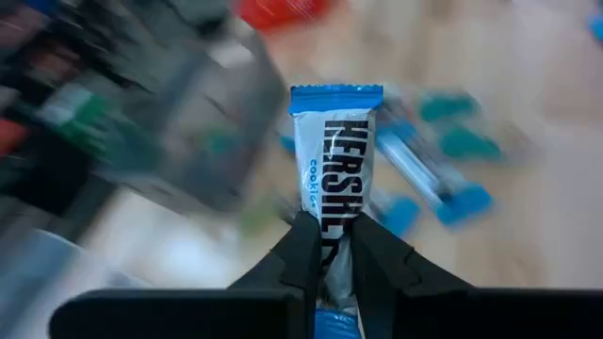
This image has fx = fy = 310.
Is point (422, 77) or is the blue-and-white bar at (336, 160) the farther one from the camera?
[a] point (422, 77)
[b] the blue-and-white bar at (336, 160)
[a]
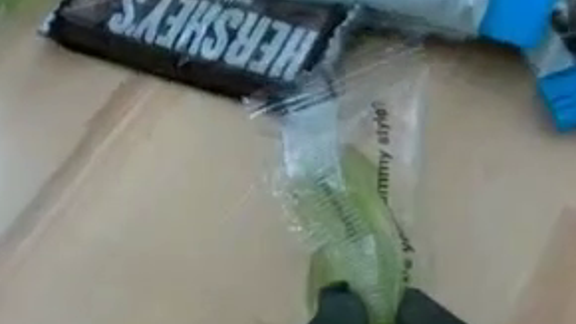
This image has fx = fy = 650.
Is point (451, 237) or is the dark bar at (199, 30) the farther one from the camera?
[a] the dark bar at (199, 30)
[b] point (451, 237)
[a]
